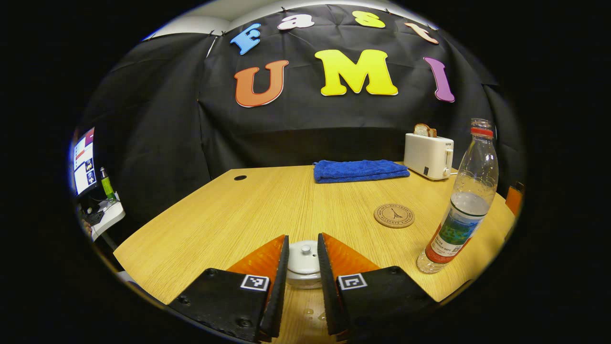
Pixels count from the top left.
If I'm looking through this camera, how far away is the spot at 247,76? Reply in plain English.
=> The spot at 247,76 sits about 60.8 cm away.
If I'm looking through this camera, how far away is the spot at 289,66? Reply in plain English.
=> The spot at 289,66 sits about 55.3 cm away.
If I'm looking through this camera, how far away is the spot at 216,122? Reply in plain English.
=> The spot at 216,122 sits about 70.2 cm away.
If I'm looking through this camera, how far away is the spot at 227,251? Reply in plain English.
=> The spot at 227,251 sits about 20.7 cm away.
If I'm looking through this camera, how far away is the spot at 365,106? Reply in plain English.
=> The spot at 365,106 sits about 53.2 cm away.
If I'm looking through this camera, how far away is the spot at 232,145? Reply in plain English.
=> The spot at 232,145 sits about 74.6 cm away.
